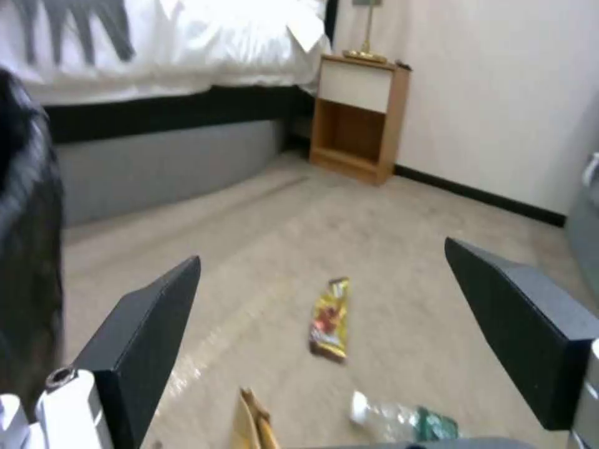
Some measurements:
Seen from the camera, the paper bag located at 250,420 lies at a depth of 38.4 cm.
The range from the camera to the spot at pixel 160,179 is 97.9 cm.
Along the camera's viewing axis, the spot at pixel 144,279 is 69.7 cm out.
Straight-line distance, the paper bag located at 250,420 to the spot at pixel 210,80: 86.0 cm.
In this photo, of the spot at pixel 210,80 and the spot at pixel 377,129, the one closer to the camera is the spot at pixel 210,80.
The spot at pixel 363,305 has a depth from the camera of 73.1 cm.
